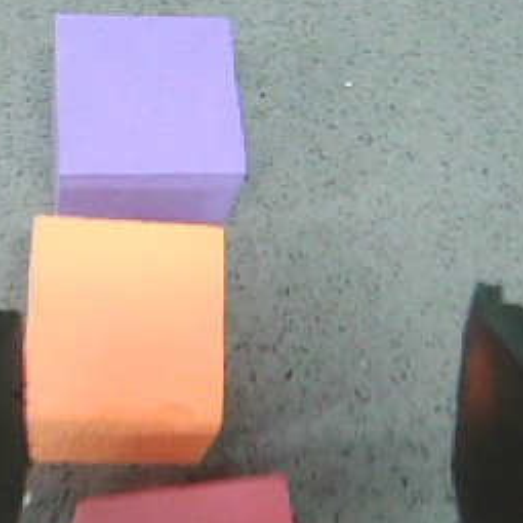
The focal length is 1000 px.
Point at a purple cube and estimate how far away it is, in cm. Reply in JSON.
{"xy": [146, 111], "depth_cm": 32.7}
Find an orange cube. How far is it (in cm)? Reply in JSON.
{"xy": [124, 357], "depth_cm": 28.8}
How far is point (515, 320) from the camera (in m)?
0.107
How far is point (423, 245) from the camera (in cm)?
39.1
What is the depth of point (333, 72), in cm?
42.0
